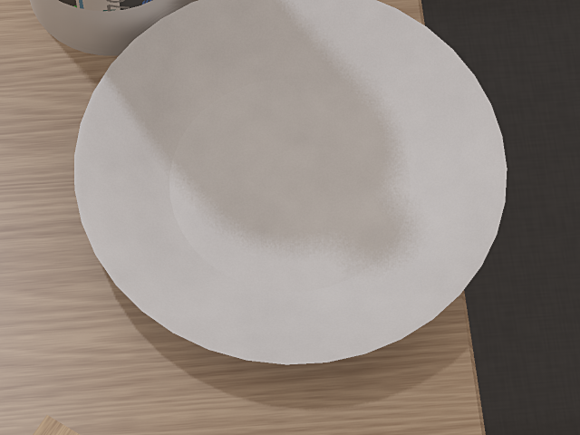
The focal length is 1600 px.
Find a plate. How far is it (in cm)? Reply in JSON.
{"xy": [290, 176], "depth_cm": 77.1}
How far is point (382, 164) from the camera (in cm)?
77.5
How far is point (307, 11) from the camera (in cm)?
79.6
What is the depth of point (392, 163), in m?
0.775
